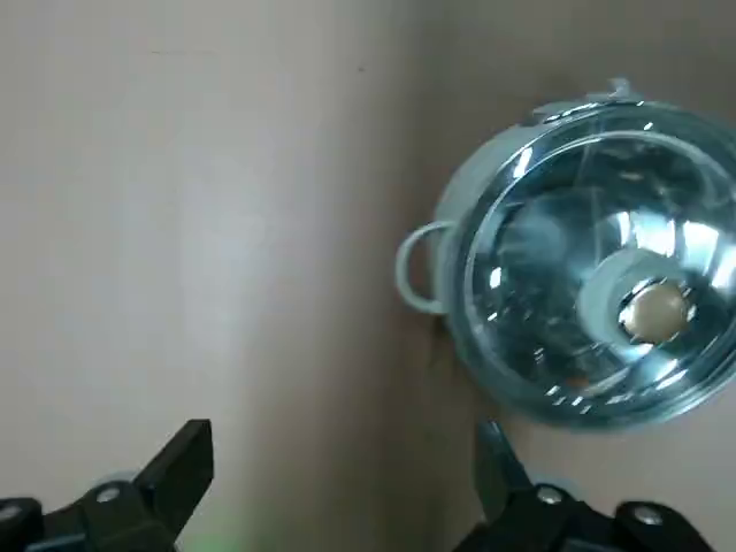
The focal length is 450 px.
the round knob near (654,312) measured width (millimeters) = 36
